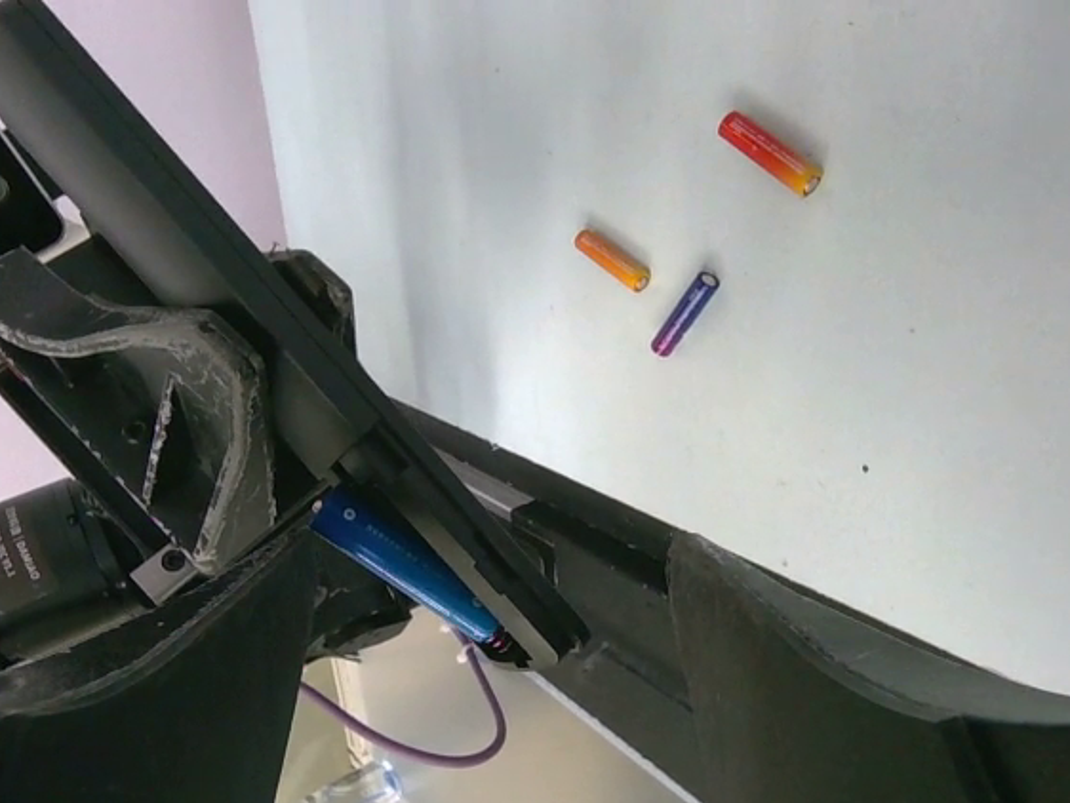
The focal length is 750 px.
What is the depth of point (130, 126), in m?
0.125
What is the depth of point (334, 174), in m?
0.558
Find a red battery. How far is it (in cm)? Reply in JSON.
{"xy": [770, 153], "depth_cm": 26.4}
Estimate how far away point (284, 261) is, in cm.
13.3
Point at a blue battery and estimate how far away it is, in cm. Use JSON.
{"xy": [686, 314], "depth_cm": 31.8}
